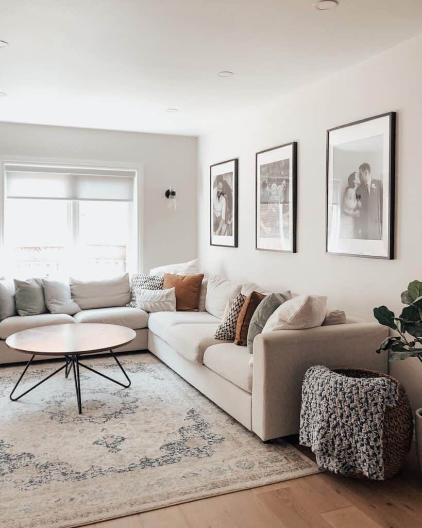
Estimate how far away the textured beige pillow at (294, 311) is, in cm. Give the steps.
Edge pixels: (267, 320), (326, 315)
Real span ≈ 36.5 cm
Apparent span = √((326 − 267)² + (320 − 315)²) = 59 px
Focal length ≈ 510 px
Depth = focal length × real span / apparent span = 510 × 36.5 / 59 = 315.5 cm
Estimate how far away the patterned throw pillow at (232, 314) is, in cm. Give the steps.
Edge pixels: (239, 293), (226, 341)
Real span ≈ 38.7 cm
Apparent span = √((239 − 226)² + (341 − 293)²) = 50 px
Depth = focal length × real span / apparent span = 510 × 38.7 / 50 = 394.7 cm
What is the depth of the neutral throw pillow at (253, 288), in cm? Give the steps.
Edge pixels: (240, 293), (268, 291)
Real span ≈ 24.8 cm
Apparent span = √((268 − 240)² + (293 − 291)²) = 28 px
Depth = focal length × real span / apparent span = 510 × 24.8 / 28 = 451.7 cm
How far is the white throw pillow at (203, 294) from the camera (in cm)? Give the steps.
Edge pixels: (204, 277), (201, 311)
Real span ≈ 35.9 cm
Apparent span = √((204 − 201)² + (311 − 277)²) = 34 px
Depth = focal length × real span / apparent span = 510 × 35.9 / 34 = 538.5 cm
